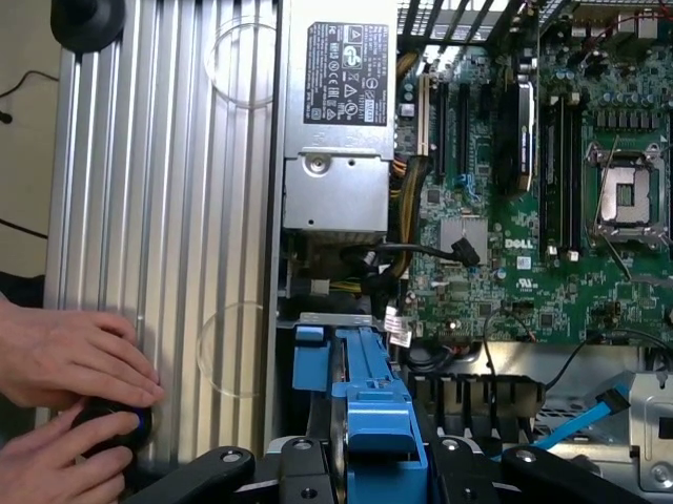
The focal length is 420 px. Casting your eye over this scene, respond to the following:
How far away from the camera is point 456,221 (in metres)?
0.393

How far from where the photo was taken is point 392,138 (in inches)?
9.85

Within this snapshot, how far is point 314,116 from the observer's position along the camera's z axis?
0.820 feet

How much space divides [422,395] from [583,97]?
317 millimetres

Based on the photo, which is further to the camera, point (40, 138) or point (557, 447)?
point (40, 138)

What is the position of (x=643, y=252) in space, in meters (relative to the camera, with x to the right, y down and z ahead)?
(0.295, -0.004, 0.393)

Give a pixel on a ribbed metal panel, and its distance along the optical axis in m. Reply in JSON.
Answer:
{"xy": [168, 211], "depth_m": 0.424}

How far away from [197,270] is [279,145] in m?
0.219

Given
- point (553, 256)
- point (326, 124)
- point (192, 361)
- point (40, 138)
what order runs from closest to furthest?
point (326, 124), point (553, 256), point (192, 361), point (40, 138)

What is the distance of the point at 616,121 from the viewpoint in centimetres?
39.6

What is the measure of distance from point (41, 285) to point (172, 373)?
0.182 meters

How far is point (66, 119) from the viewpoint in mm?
428

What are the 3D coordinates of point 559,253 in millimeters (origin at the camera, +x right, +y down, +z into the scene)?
(208, -3, 381)

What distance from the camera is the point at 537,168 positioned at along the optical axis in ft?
1.293

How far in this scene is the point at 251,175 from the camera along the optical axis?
0.424 meters

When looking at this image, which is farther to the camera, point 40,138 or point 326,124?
point 40,138

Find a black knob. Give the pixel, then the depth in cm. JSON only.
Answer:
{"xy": [131, 428], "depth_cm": 36.9}

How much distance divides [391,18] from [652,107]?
309 mm

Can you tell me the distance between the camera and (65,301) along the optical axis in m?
0.417
